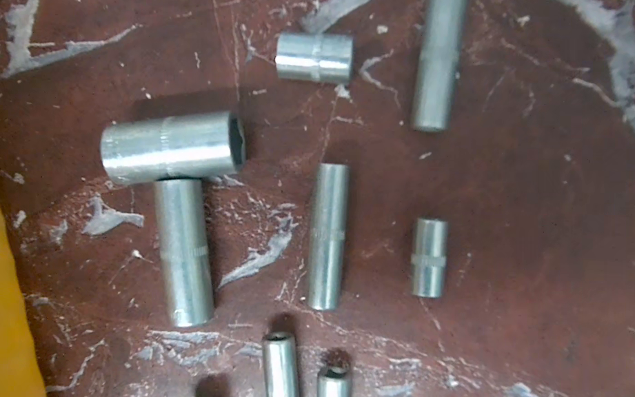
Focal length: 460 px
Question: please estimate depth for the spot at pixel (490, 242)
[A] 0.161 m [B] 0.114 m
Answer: A

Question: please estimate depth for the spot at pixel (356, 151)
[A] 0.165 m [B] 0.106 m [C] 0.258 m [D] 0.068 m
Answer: A

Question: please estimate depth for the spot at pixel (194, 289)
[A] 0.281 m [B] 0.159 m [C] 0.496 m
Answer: B

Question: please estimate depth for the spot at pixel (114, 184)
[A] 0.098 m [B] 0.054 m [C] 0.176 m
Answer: C

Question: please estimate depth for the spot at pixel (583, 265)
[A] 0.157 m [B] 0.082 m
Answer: A

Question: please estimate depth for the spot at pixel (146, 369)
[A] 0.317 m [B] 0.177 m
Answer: B

